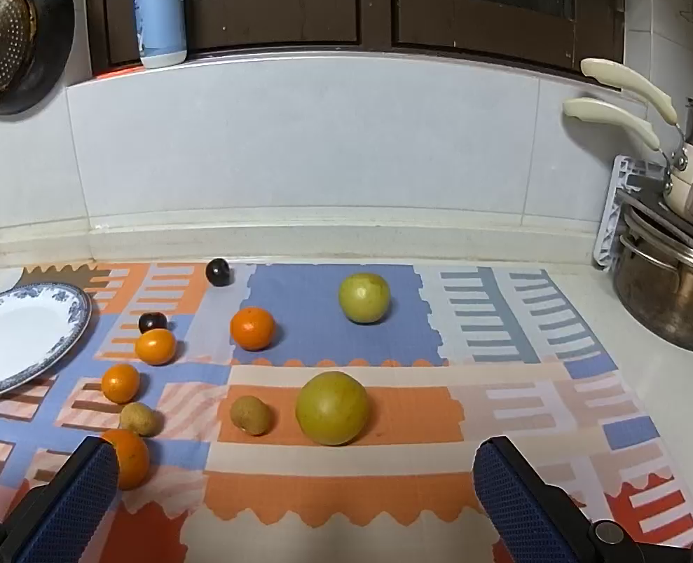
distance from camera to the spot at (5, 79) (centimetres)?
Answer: about 36.3 centimeters
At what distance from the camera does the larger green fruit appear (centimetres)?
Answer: about 26.7 centimeters
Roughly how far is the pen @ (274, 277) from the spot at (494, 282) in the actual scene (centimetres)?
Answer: I don't see the pen anywhere in the frame.
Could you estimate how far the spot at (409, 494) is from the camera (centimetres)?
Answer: about 24.9 centimeters
